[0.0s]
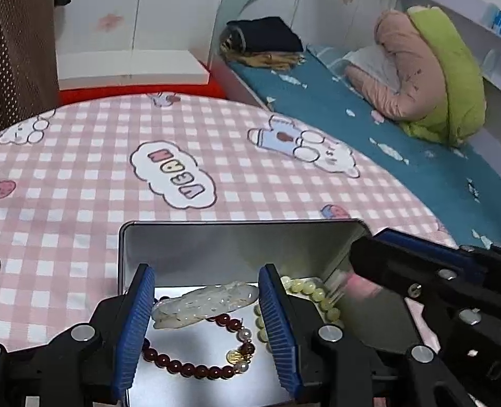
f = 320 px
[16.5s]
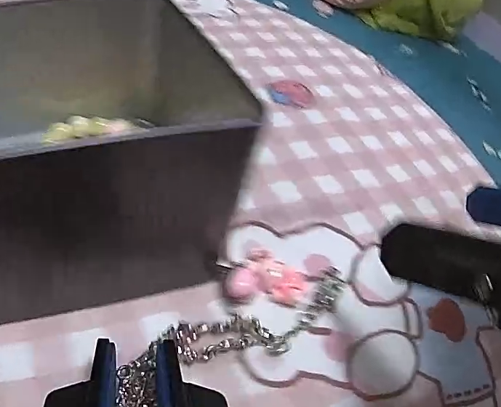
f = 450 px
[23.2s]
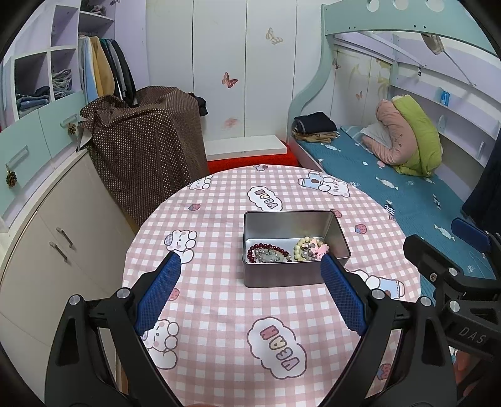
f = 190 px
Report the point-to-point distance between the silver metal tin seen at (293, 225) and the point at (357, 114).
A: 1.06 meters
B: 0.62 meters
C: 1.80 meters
C
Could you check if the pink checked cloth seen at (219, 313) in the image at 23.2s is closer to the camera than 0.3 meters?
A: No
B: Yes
B
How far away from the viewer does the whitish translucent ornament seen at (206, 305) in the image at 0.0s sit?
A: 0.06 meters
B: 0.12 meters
B
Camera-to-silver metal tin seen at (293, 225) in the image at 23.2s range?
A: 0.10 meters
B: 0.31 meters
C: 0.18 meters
B
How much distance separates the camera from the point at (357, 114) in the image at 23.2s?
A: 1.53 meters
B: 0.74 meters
A
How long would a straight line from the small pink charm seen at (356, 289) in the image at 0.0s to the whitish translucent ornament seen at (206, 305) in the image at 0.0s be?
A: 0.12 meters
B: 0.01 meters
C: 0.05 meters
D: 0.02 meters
A
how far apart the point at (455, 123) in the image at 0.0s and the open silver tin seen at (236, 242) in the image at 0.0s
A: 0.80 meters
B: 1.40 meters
B
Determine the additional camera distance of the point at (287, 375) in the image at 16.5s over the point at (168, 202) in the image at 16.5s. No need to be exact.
0.02 meters
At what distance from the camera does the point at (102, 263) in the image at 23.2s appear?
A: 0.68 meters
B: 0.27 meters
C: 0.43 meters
A
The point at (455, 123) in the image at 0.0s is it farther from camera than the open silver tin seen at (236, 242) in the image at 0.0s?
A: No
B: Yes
B
